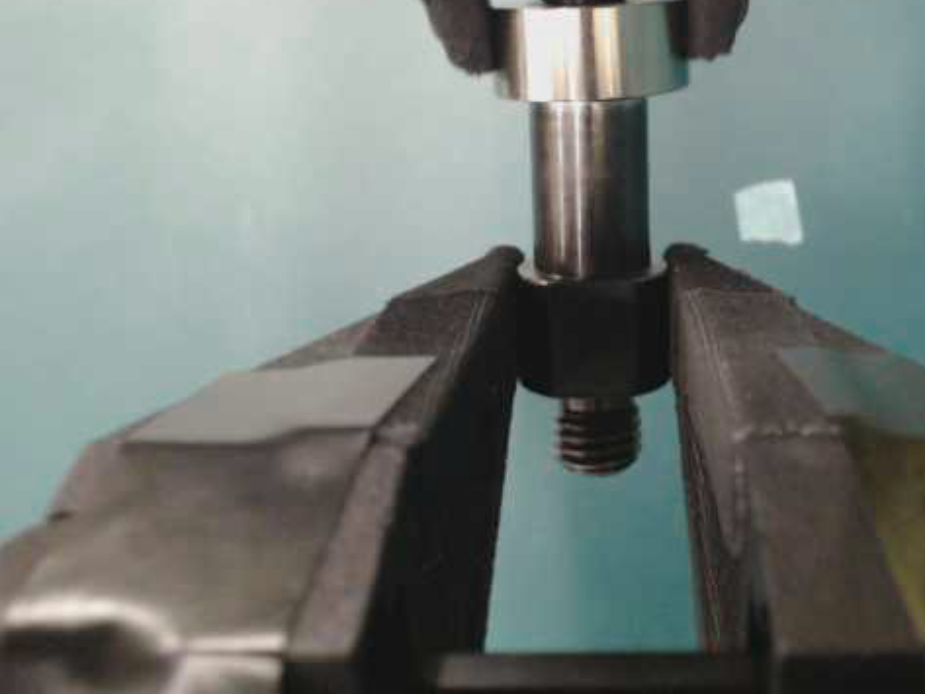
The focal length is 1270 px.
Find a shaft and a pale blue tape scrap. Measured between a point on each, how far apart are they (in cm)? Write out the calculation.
Shaft: at (589, 174), depth: about 15.1 cm
Pale blue tape scrap: at (767, 212), depth: about 23.6 cm
Offset in the image plane: about 3.1 cm
Depth offset = 23.6 - 15.1 = 8.5 cm
Distance = sqrt(offset in the image plane^2 + depth offset^2) = sqrt(3.1^2 + 8.5^2) = 9.0 cm
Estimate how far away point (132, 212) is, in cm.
25.1
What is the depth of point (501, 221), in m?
0.243
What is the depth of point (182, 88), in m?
0.260
